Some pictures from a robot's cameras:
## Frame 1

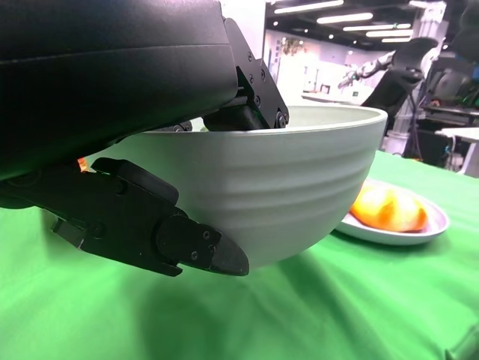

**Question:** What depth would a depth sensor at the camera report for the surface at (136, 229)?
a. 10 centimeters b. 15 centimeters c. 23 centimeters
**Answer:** a. 10 centimeters

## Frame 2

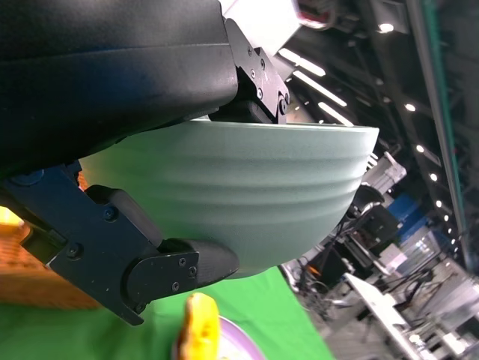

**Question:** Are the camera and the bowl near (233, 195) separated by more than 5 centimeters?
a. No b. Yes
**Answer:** b. Yes

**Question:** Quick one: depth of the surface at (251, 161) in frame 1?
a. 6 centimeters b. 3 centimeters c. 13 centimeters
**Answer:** c. 13 centimeters

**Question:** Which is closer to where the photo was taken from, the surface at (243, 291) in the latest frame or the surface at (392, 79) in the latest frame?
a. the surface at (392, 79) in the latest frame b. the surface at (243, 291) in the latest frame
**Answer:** b. the surface at (243, 291) in the latest frame

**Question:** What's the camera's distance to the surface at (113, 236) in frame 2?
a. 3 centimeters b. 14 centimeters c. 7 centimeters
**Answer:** c. 7 centimeters

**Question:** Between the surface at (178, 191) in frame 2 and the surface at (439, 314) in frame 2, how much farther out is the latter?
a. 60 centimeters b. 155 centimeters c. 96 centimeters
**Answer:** b. 155 centimeters

